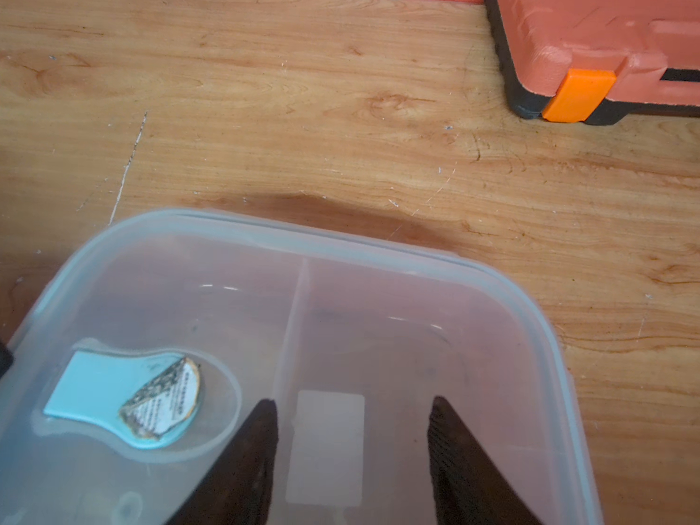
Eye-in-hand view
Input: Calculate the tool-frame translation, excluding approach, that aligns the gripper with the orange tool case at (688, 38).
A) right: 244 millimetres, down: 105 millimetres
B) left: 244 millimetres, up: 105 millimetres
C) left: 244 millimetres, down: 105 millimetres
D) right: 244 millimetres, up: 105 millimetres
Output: D)
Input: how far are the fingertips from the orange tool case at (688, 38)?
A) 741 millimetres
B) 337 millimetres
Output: B)
